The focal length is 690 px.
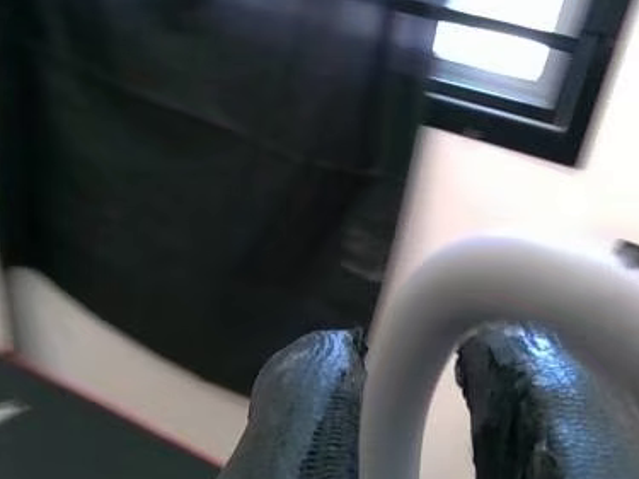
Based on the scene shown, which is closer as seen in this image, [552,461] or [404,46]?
[552,461]

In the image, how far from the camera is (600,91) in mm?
776

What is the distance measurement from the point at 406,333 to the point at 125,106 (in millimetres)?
962

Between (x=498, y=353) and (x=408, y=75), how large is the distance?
778 millimetres

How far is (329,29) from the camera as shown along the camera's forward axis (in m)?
0.838

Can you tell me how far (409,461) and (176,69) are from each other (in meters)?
0.913

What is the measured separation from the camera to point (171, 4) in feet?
2.988

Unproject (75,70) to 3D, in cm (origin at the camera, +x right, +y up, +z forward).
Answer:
(-34.1, 23.6, 99.1)

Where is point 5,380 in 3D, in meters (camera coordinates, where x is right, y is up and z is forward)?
(-0.367, -0.166, 0.820)

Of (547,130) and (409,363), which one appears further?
(547,130)

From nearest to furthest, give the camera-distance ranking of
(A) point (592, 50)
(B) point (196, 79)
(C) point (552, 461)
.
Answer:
(C) point (552, 461), (A) point (592, 50), (B) point (196, 79)

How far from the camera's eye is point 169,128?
0.949m

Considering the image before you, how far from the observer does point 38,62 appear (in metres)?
1.010

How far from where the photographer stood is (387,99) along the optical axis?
835 millimetres

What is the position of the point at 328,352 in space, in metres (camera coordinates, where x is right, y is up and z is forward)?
(0.001, -0.013, 0.080)

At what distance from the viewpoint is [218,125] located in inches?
36.09

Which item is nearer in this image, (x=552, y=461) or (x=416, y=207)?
(x=552, y=461)

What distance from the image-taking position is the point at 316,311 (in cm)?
92.7

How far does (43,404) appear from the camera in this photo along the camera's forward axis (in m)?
0.794

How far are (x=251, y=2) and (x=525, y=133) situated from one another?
14.62 inches

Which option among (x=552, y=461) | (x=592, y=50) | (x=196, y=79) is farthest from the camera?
(x=196, y=79)

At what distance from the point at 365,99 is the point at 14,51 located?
53.6cm
